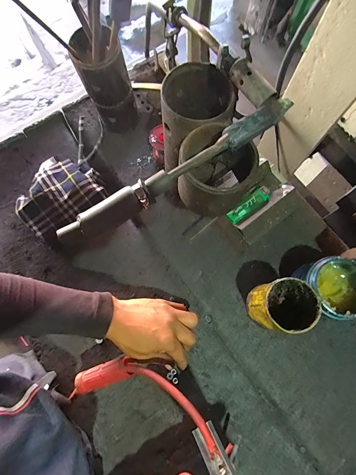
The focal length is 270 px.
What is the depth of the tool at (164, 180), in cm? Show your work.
Edges: (64, 241), (292, 102)
Actual size across the line of sight ≈ 27.8 cm
Size in pixels = √((292 - 64)² + (241 - 102)²) = 267 px
Depth = focal length · actual size / size in pixels = 270 · 27.8 / 267 = 28.1 cm
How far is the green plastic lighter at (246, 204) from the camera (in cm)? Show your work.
Edges: (229, 220), (268, 190)
Actual size across the line of sight ≈ 8.0 cm
Size in pixels = √((268 - 229)² + (220 - 190)²) = 49 px
Depth = focal length · actual size / size in pixels = 270 · 8.0 / 49 = 44.1 cm
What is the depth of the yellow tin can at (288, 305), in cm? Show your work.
Edges: (245, 305), (320, 305)
Actual size across the line of sight ≈ 11.8 cm
Size in pixels = 320 - 245 = 75 px
Depth = focal length · actual size / size in pixels = 270 · 11.8 / 75 = 42.5 cm
